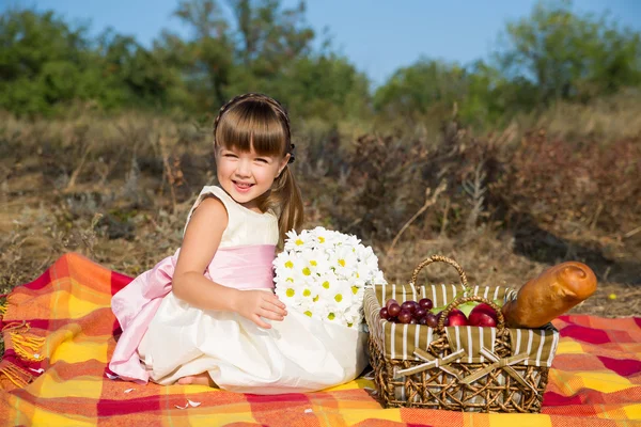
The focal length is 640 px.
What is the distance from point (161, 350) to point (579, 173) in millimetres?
5456

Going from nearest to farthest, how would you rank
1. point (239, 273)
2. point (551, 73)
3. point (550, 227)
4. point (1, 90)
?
point (239, 273) < point (550, 227) < point (1, 90) < point (551, 73)

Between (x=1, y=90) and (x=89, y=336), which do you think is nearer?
(x=89, y=336)

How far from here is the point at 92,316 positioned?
3.58 meters

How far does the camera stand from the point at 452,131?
6195mm

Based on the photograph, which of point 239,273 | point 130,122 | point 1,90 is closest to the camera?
point 239,273

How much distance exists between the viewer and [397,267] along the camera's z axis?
5.31 metres

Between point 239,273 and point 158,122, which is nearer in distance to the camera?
point 239,273

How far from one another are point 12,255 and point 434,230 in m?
3.77

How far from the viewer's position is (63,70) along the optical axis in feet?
57.6

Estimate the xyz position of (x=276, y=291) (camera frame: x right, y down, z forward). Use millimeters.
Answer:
(-203, 360, 2953)

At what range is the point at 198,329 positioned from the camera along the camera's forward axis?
288cm

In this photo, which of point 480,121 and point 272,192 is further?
point 480,121

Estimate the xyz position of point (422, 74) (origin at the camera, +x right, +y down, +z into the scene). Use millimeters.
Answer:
(4355, -5951, 27500)

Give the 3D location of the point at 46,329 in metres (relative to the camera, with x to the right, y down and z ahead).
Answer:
(-1.43, 0.60, 3.36)

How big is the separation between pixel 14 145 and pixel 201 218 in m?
5.81

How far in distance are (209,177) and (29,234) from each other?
154cm

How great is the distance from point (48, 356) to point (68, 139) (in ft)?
19.8

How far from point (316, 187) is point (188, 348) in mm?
4256

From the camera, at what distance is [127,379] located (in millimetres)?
2969

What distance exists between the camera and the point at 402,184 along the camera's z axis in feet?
19.6

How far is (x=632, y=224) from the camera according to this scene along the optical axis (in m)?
7.18

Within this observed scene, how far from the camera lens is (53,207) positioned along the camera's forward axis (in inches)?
243
